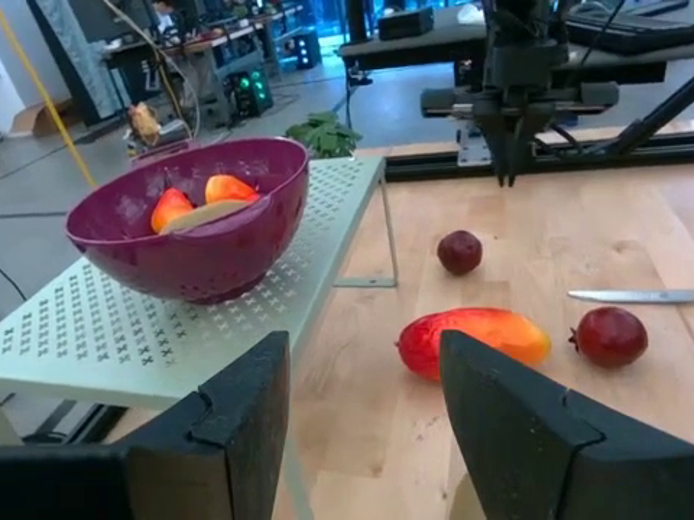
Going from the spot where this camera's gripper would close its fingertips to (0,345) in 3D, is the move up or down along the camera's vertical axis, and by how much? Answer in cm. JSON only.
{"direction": "down", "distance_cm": 3.5}

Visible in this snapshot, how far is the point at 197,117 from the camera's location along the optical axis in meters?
4.324

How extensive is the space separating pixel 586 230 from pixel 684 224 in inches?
3.88

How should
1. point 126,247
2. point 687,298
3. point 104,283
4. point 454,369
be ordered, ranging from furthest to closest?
point 687,298 > point 104,283 > point 126,247 > point 454,369

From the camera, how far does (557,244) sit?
54.3 centimetres

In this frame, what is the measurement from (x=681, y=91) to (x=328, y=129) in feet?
1.510

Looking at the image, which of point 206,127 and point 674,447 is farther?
point 206,127

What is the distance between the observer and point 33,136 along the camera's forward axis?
18.389 feet

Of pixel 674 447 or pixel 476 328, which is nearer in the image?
pixel 674 447

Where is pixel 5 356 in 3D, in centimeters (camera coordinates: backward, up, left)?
(-27.3, -5.9, 21.1)

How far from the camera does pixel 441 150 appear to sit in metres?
0.815

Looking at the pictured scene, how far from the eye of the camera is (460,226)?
2.028 ft

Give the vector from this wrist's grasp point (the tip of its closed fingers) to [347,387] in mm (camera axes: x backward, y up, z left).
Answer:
(-298, -91, 3)

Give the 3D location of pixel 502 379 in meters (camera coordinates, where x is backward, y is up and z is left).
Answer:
(-0.079, -0.020, -0.026)

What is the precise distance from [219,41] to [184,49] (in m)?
0.362

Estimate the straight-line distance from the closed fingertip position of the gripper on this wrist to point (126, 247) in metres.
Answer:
0.161

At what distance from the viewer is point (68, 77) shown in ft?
15.735

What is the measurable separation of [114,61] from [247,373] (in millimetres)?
5099

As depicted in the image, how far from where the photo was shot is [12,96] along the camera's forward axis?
5.288m

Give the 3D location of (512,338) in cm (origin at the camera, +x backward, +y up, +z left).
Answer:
(-36.7, -6.1, -12.7)

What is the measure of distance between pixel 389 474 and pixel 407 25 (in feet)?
3.545

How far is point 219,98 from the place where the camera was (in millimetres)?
4620

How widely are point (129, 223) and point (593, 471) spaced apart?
0.296 meters

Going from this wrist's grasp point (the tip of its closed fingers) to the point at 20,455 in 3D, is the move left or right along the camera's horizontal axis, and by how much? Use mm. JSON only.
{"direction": "left", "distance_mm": 28}

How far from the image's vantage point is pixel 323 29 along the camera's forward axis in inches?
232.19

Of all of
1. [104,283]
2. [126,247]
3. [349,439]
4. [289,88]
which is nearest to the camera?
[126,247]

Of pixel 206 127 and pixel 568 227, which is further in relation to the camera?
pixel 206 127
